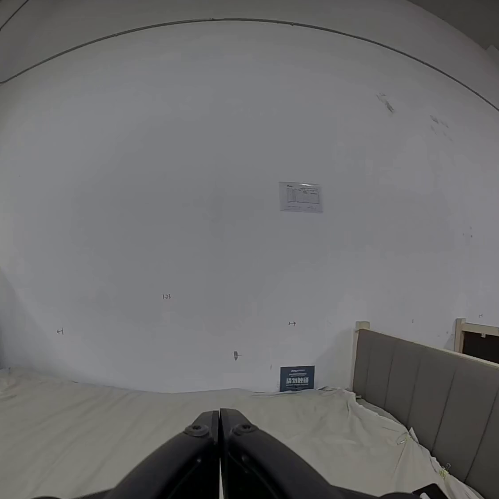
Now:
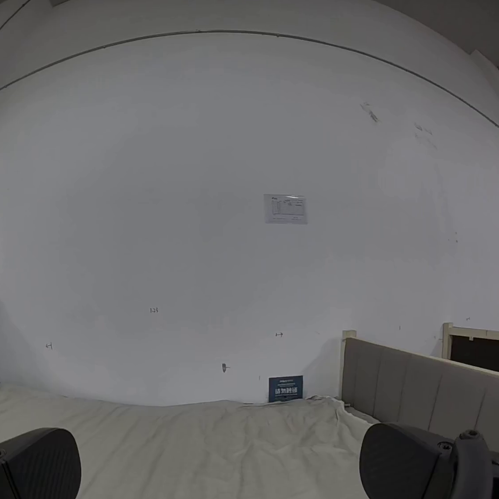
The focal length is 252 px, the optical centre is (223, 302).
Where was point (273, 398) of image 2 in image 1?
[284, 388]
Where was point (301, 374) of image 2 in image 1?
[313, 365]
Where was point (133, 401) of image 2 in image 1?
[143, 387]
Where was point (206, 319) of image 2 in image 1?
[219, 306]
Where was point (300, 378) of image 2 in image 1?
[311, 368]
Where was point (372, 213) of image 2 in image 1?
[387, 204]
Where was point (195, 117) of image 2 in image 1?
[209, 104]
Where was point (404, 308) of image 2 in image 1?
[417, 301]
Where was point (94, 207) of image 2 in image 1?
[107, 193]
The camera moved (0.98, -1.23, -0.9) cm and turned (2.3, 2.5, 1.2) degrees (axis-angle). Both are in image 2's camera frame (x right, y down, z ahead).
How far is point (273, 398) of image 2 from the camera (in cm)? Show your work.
Same point in image 1: (284, 388)
Lens distortion: too large to triangulate
Estimated depth ≈ 119.9 cm
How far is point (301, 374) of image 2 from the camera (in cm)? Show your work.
Same point in image 1: (313, 365)
Lens distortion: too large to triangulate
Estimated depth ≈ 120.5 cm
